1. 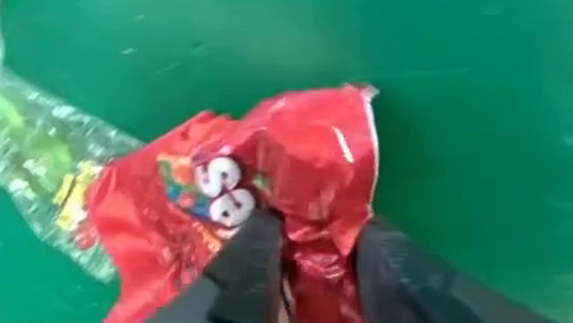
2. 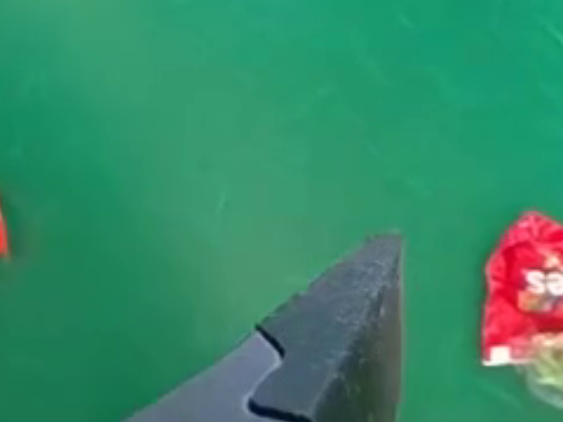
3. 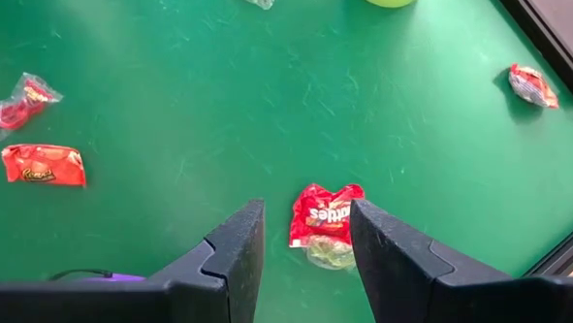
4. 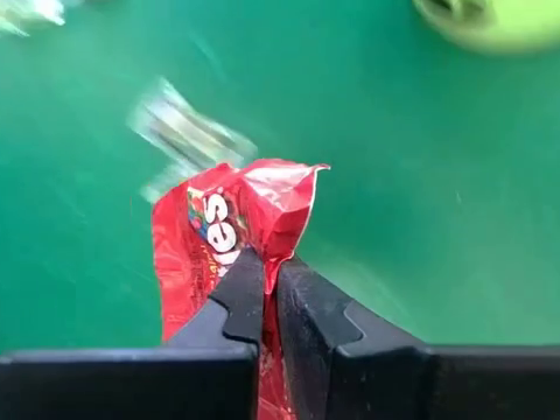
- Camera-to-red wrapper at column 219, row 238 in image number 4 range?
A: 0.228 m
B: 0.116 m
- B
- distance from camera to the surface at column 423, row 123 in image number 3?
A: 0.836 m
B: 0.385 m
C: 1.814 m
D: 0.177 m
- B
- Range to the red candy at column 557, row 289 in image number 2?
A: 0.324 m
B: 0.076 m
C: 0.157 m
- A
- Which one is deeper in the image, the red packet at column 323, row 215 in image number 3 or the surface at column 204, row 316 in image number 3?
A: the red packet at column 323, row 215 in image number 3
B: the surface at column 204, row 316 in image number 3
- A
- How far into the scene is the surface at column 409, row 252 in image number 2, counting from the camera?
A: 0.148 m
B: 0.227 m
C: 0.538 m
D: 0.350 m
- D
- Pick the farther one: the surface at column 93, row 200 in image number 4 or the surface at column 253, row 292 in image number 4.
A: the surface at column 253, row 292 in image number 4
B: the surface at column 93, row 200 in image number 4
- B
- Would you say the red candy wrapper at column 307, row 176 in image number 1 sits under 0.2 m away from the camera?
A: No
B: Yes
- B
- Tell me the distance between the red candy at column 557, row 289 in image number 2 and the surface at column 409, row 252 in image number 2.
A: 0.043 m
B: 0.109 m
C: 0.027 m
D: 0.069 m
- D
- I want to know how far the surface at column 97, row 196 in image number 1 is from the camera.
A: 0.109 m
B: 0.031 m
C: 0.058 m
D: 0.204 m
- A
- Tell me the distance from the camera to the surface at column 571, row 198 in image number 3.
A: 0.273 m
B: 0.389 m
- B
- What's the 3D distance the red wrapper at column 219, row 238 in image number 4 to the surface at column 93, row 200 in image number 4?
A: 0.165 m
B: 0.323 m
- A
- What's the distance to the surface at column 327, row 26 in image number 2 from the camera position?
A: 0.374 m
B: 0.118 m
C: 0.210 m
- A
